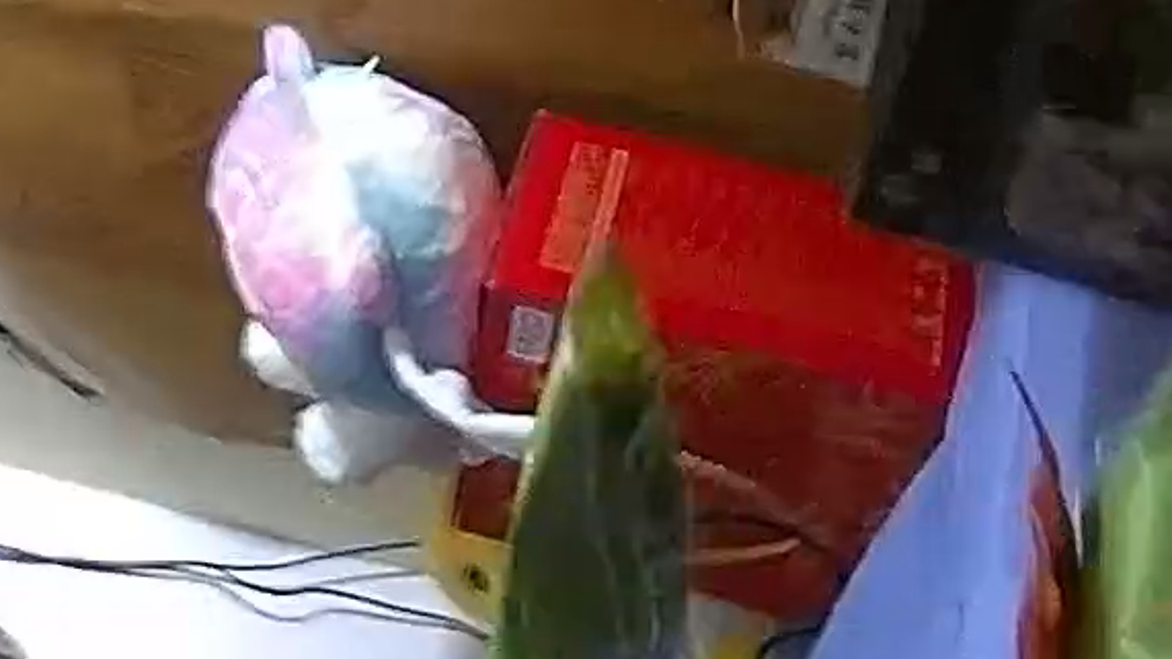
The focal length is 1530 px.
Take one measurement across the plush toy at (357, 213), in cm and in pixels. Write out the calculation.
True size ≈ 18.4 cm
Endpoints: (327, 66), (408, 458)
Size in pixels = √((408 - 327)² + (458 - 66)²) = 400 px
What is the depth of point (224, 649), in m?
1.042
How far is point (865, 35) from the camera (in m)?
0.476
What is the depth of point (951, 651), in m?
0.466
